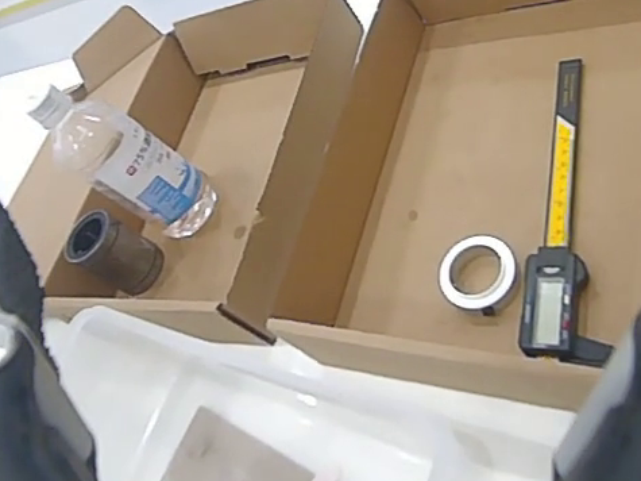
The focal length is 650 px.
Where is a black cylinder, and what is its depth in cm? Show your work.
Pixel: (100, 242)
Opposite edges: (74, 227), (155, 281)
Size in the image = √((155 − 74)² + (281 − 227)²) = 97 px
Real size ≈ 8.5 cm
Distance from the camera = focal length × real size / size in the image = 650 × 8.5 / 97 = 57.0 cm
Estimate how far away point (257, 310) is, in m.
0.462
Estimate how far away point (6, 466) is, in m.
0.070
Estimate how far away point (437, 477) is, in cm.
27.4
